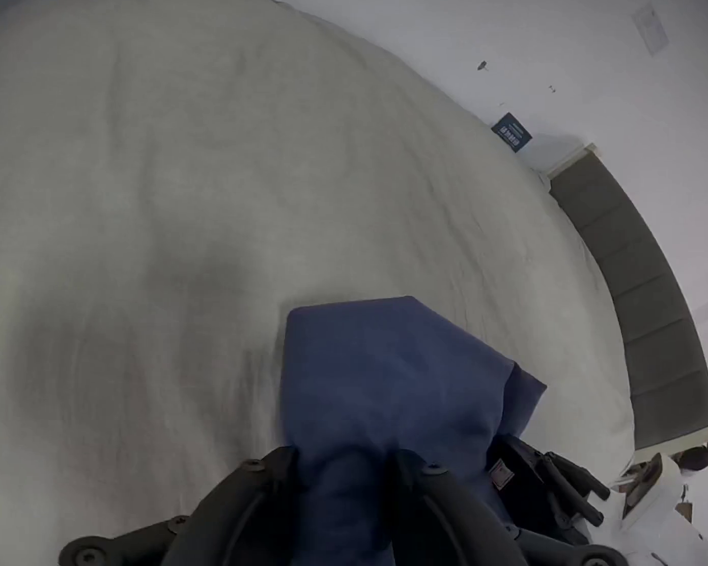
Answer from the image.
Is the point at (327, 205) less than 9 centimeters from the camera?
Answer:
No
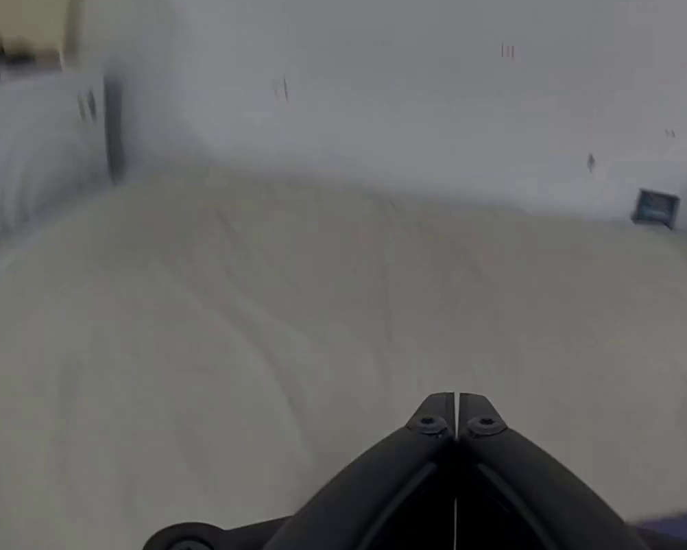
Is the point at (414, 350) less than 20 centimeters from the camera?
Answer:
No
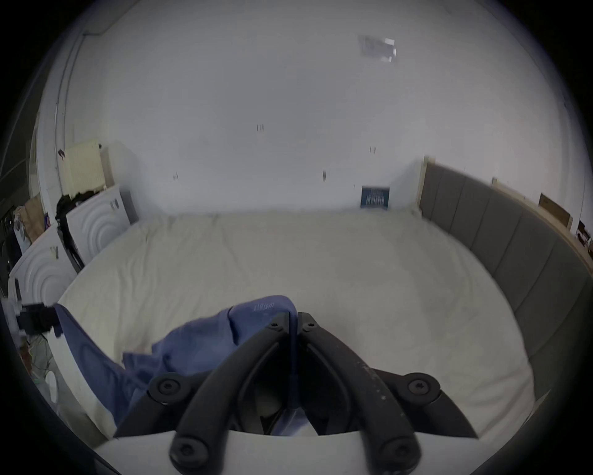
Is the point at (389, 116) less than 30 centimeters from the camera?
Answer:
No
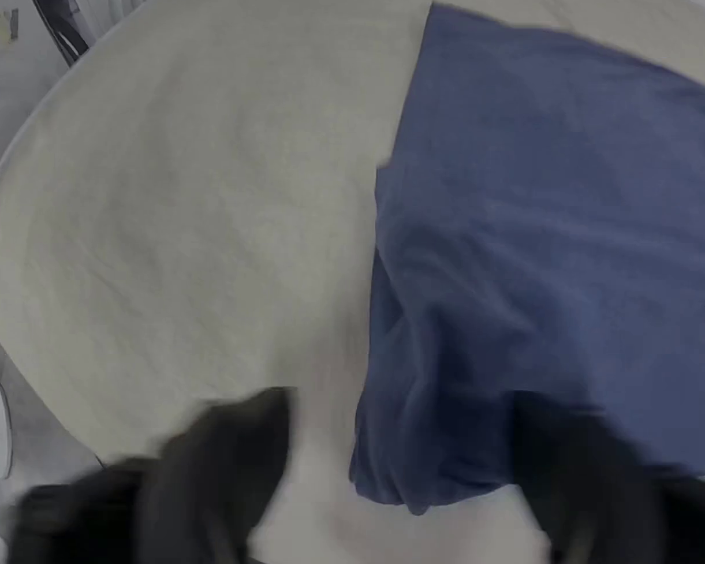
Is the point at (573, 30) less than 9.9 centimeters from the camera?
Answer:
No
